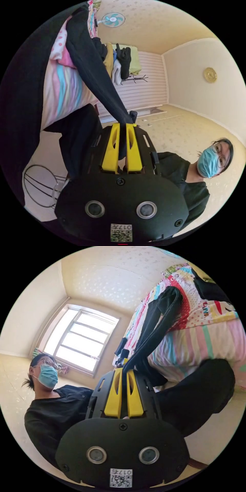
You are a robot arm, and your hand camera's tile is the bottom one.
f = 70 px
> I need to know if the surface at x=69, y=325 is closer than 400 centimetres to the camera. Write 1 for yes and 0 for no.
1
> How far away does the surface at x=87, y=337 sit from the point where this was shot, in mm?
It's about 2216 millimetres away.
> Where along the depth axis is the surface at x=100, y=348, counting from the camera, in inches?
Close to 94.3 inches.
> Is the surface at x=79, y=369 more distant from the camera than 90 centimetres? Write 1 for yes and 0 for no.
1
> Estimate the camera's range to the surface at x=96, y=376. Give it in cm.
Looks like 221.9 centimetres.
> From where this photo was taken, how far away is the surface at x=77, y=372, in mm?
About 2028 millimetres.
